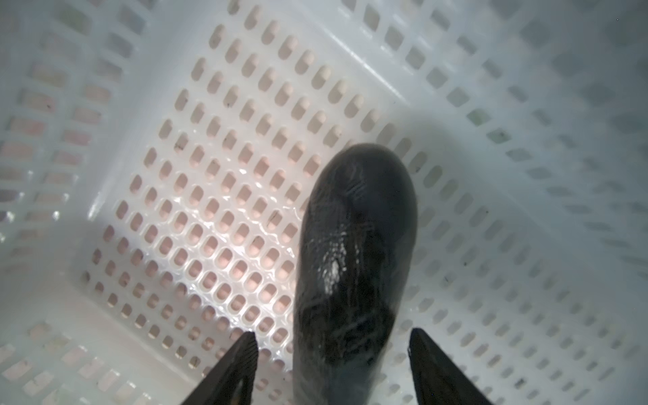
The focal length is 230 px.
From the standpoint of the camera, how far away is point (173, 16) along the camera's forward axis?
0.340ft

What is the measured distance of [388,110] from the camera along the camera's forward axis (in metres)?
0.106

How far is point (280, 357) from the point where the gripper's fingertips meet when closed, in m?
0.058

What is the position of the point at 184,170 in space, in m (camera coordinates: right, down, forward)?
(-0.076, -0.020, 0.120)

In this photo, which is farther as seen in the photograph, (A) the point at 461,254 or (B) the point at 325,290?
(A) the point at 461,254

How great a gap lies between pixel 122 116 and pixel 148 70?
0.99 inches

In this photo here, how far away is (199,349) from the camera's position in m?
0.139

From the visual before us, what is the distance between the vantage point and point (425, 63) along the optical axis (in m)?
0.099

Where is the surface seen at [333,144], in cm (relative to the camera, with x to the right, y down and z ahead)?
(0.2, -3.0, 11.1)

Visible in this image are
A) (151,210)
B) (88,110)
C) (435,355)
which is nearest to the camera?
(435,355)

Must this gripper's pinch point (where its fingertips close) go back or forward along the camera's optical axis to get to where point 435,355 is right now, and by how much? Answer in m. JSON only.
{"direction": "back", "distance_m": 0.018}

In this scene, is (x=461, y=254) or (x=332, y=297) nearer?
(x=332, y=297)

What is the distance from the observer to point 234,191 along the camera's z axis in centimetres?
12.0

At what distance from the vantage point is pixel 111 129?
11.3 cm

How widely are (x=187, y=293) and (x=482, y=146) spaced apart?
0.171 metres

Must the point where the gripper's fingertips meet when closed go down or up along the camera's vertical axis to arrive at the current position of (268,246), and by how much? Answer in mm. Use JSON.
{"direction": "up", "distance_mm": 33}

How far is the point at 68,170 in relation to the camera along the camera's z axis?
0.350 ft

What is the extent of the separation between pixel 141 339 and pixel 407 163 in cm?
18.4

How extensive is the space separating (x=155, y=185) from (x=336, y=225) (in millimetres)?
106

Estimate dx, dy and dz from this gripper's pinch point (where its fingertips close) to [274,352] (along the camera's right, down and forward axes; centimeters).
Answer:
(-3.2, 2.7, 4.1)

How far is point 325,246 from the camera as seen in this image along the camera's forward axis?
0.084 m

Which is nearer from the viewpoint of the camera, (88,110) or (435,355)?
(435,355)

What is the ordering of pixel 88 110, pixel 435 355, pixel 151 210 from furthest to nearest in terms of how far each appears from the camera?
pixel 151 210 > pixel 88 110 > pixel 435 355

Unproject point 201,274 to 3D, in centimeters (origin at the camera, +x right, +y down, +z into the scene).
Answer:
(-7.3, 3.3, 13.0)

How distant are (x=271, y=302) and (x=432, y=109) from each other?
12.4 centimetres

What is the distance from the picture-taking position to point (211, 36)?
0.107m
